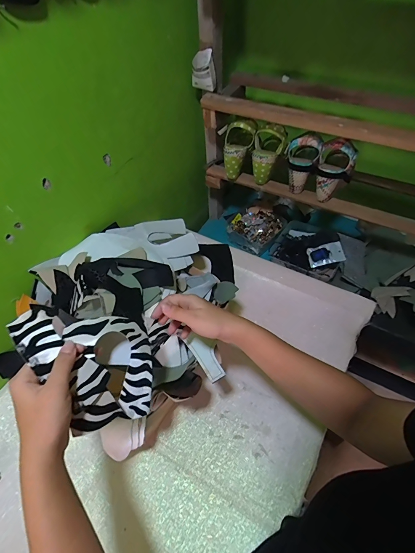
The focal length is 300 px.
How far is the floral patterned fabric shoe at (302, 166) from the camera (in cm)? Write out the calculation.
Edge pixels: (313, 132), (291, 193)
Physical size parallel to the image plane ≈ 16.3 cm
Size in the image = √((313 - 291)² + (193 - 132)²) = 65 px
Distance from the camera = focal length · physical size / size in the image = 300 · 16.3 / 65 = 75.2 cm
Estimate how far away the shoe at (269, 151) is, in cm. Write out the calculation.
Edge pixels: (272, 125), (261, 185)
Physical size parallel to the image plane ≈ 16.1 cm
Size in the image = √((272 - 261)² + (185 - 125)²) = 61 px
Distance from the camera = focal length · physical size / size in the image = 300 · 16.1 / 61 = 79.2 cm
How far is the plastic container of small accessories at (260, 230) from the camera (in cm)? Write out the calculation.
Edge pixels: (270, 210), (242, 249)
Physical size parallel to the image plane ≈ 16.0 cm
Size in the image = √((270 - 242)² + (249 - 210)²) = 48 px
Distance from the camera = focal length · physical size / size in the image = 300 · 16.0 / 48 = 100.0 cm
